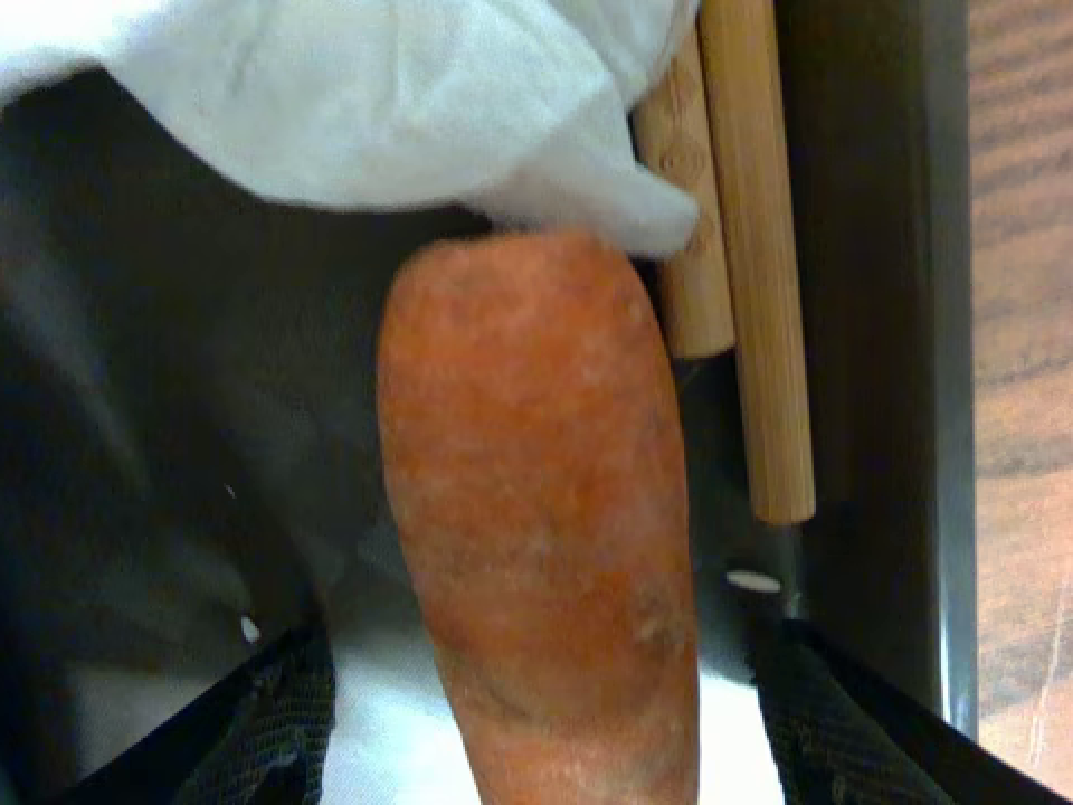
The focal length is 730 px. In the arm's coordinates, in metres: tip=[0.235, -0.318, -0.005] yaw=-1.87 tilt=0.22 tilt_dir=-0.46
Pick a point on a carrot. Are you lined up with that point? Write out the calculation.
Carrot: at (533, 455)
Going straight down, the gripper lands at: (539, 659)
Offset right in the image ~ -0.002 m
Offset up in the image ~ 0.038 m
Image right, in the arm's axes = (cos(yaw), sin(yaw)) = (cos(-1.87), sin(-1.87)) = (-0.295, -0.956)
Image up, in the arm's axes = (-sin(yaw), cos(yaw)) = (0.956, -0.295)
Move = offset right * image right + offset up * image up = -0.002 * (-0.295, -0.956) + 0.038 * (0.956, -0.295) = (0.037, -0.009) m
Target = tip + move = (0.235, -0.318) + (0.037, -0.009) = (0.272, -0.327) m
Length of the move = sqrt(0.037**2 + (-0.009)**2) = 0.038 m
Lined up (within 0.02 m)? 0.038 >= 0.02, so no
